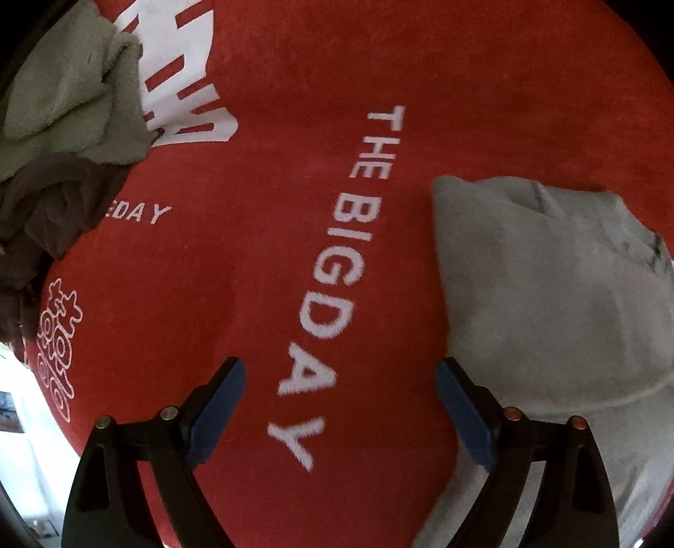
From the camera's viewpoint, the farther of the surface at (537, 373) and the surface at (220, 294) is the surface at (220, 294).
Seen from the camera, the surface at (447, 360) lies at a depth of 0.10 m.
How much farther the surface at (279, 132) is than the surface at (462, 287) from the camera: 0.12 m.
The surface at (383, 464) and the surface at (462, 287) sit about 0.11 m from each other.
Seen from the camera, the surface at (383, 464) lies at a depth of 0.12 m.
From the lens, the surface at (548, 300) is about 0.12 m away.
